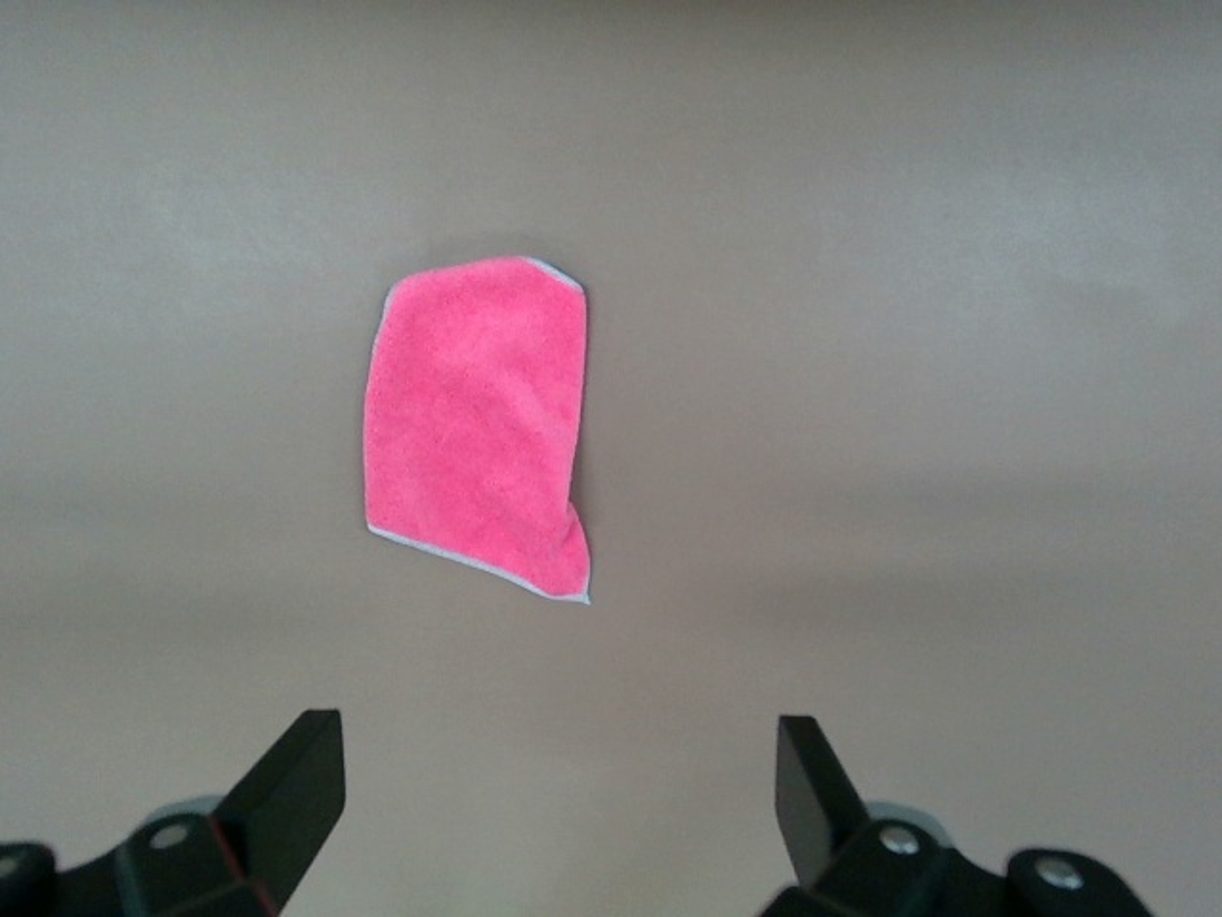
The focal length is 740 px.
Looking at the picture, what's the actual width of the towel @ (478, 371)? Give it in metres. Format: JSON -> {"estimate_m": 0.162}
